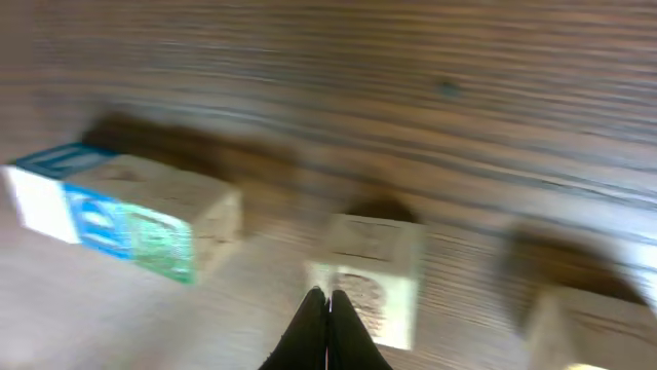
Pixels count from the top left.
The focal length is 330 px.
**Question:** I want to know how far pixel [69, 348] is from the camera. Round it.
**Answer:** It's roughly 10 inches from the lens.

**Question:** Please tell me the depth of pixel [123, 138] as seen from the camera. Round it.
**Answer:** 6 inches or so.

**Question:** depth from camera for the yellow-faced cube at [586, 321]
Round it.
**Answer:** Depth: 4 inches.

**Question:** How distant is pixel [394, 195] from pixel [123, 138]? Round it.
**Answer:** Approximately 5 inches.

